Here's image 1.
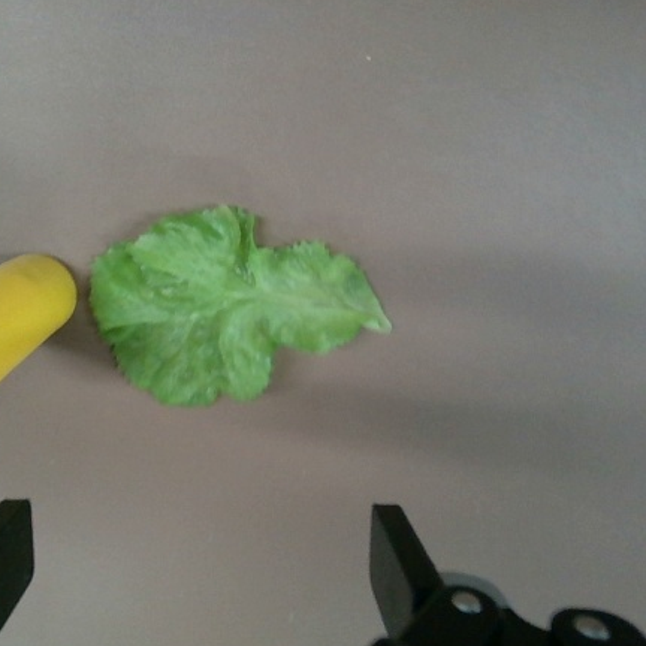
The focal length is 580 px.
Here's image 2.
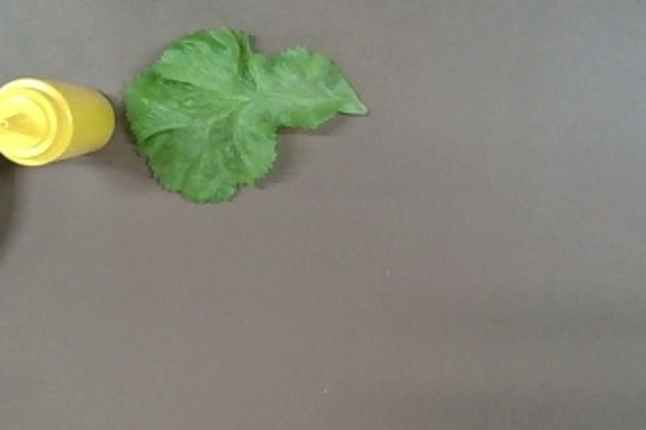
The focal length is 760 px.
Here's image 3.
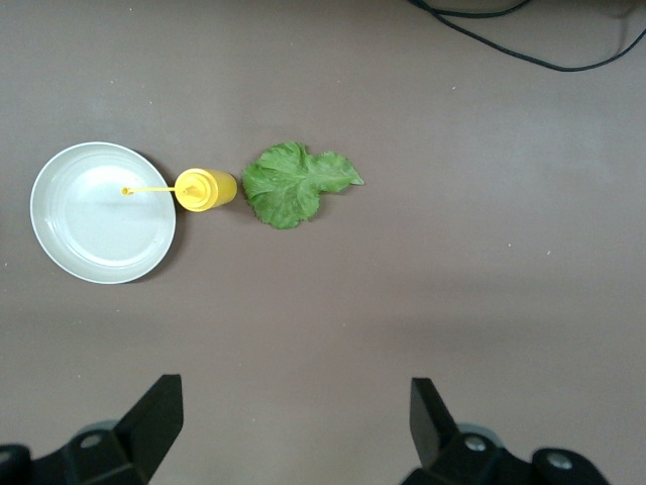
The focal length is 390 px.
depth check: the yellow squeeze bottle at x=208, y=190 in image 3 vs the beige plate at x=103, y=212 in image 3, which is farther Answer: The beige plate.
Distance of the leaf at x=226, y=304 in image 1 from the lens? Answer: Approx. 32.4 centimeters.
